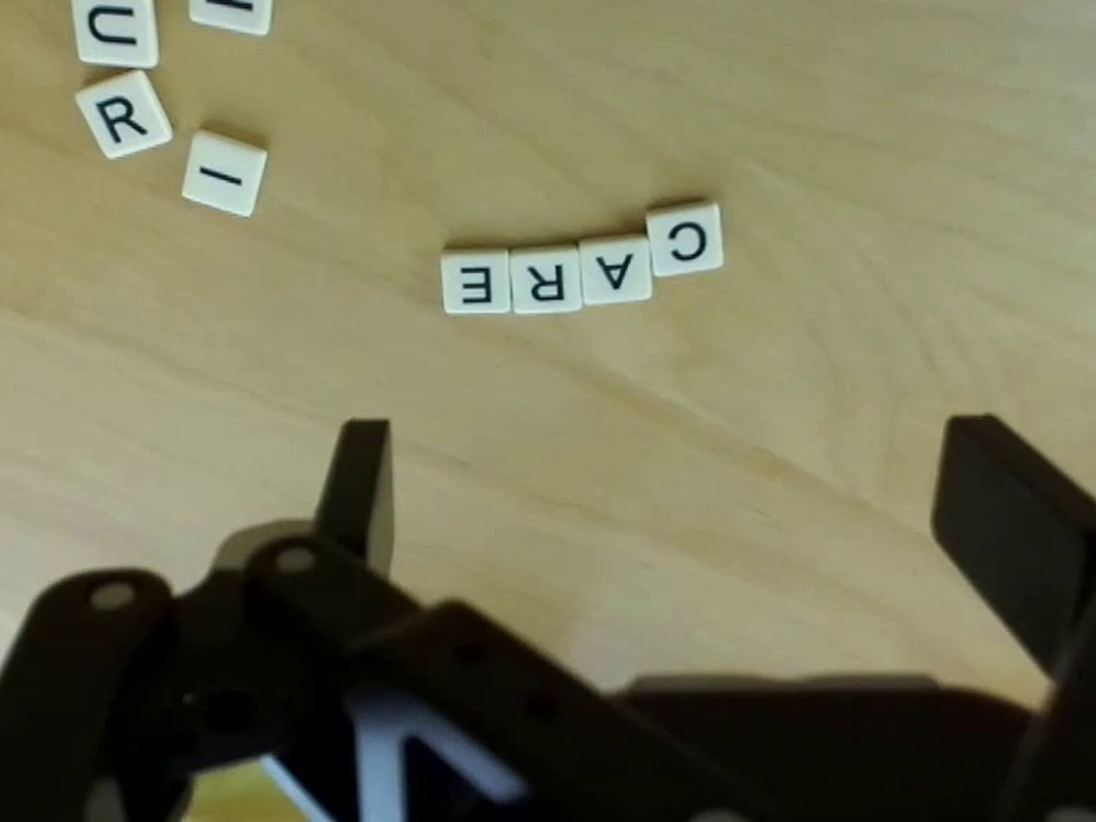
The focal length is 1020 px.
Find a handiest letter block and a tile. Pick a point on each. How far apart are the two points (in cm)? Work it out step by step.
Handiest letter block: pixel (475, 269), depth ~ 27.7 cm
Tile: pixel (121, 109), depth ~ 25.7 cm
Offset in the image plane ~ 9.7 cm
Depth offset = 27.7 - 25.7 = 2.0 cm
Straight-line distance = sqrt(offset in the image plane**2 + depth offset**2) = sqrt(9.7**2 + 2.0**2) = 9.9 cm
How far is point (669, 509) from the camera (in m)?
0.322
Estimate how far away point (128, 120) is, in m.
0.258
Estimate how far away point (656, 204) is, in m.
0.269
